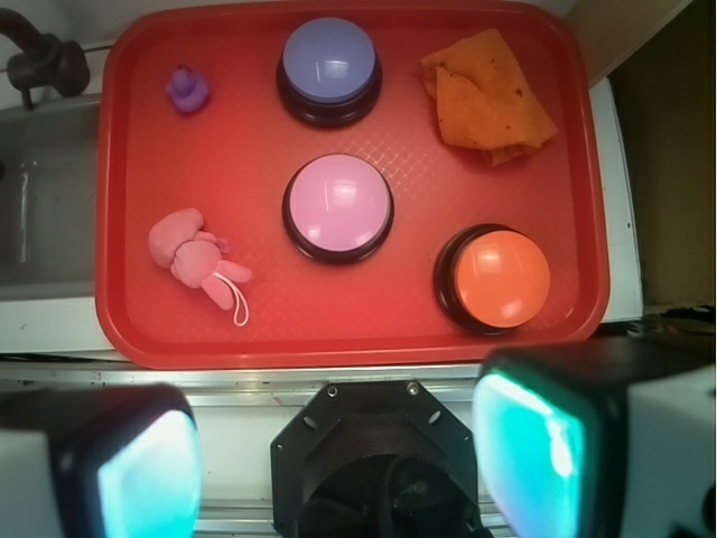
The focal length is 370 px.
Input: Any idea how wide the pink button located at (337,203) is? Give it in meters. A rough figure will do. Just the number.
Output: 0.08
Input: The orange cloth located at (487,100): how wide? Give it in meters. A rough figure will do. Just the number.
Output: 0.07
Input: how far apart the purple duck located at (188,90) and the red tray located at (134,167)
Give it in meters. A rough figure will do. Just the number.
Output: 0.08
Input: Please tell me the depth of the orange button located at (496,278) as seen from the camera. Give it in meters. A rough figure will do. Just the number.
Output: 0.27
